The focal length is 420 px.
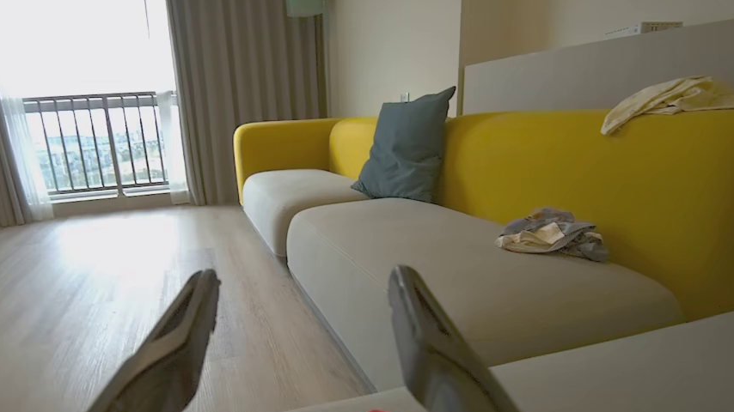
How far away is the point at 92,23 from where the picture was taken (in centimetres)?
297.8

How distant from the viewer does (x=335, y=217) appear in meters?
1.44

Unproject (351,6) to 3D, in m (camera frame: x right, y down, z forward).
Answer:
(-0.117, -1.438, 3.121)

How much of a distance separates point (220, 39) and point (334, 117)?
111.3cm

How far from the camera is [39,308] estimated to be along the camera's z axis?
153.1 centimetres

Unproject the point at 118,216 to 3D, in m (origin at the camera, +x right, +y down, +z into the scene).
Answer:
(-1.874, 0.083, 3.004)

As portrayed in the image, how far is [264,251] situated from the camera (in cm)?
217.1

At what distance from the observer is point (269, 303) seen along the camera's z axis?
1600mm

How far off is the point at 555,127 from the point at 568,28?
0.89 metres

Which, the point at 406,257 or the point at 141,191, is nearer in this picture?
the point at 406,257

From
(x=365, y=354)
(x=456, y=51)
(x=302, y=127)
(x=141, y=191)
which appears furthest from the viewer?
(x=141, y=191)

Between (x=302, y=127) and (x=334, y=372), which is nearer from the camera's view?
(x=334, y=372)

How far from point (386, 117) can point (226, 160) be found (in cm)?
203.9

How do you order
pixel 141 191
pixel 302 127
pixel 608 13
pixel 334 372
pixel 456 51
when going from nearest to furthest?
pixel 334 372 → pixel 608 13 → pixel 456 51 → pixel 302 127 → pixel 141 191

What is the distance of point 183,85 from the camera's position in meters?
3.23

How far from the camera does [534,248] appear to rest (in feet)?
3.29

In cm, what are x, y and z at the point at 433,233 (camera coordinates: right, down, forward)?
(17.4, 7.7, 119.1)

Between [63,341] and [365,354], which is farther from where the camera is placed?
[63,341]

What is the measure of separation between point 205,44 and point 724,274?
11.094 ft

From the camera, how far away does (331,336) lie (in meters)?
1.36

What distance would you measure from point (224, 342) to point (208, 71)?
2634 millimetres

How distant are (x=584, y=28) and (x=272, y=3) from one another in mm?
2481

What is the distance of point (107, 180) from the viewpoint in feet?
10.57
